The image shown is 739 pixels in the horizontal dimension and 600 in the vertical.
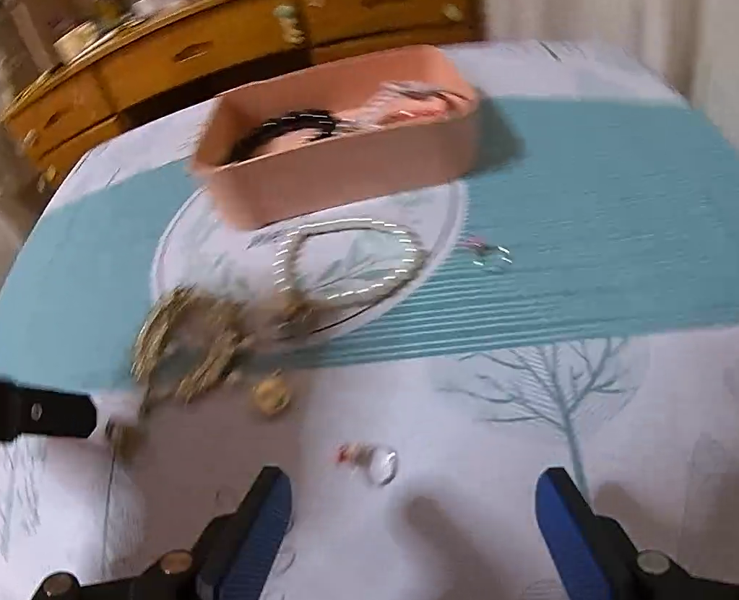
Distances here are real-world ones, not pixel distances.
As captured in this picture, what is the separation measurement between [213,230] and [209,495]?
0.569 feet

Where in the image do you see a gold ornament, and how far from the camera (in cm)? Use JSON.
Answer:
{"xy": [195, 345], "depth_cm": 22.0}

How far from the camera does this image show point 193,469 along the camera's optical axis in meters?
0.176

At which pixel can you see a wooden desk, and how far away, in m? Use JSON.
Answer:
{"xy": [267, 35], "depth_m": 0.796}

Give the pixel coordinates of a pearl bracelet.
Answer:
[354, 258]

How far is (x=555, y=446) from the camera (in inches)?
5.94

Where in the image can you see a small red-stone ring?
[372, 461]

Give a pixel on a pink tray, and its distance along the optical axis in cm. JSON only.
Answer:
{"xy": [339, 150], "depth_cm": 23.3}

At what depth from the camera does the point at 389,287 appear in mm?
215

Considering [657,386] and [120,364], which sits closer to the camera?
[657,386]

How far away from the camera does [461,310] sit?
0.199 meters

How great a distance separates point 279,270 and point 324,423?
0.097m

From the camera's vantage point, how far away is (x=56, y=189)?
1.011 m

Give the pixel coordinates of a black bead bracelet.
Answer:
(289, 125)

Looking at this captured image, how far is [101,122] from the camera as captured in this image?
899 mm

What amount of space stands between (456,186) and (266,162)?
0.111m

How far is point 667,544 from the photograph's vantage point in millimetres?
116

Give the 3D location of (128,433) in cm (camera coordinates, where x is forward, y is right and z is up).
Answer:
(19.5, -12.6, -6.4)

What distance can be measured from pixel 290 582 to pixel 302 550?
1.4cm

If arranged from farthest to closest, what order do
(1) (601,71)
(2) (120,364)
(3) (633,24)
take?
1. (3) (633,24)
2. (1) (601,71)
3. (2) (120,364)

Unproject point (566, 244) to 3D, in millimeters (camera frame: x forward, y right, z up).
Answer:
(212, 101, 31)

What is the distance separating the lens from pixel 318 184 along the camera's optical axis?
0.820 feet

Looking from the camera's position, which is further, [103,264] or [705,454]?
[103,264]
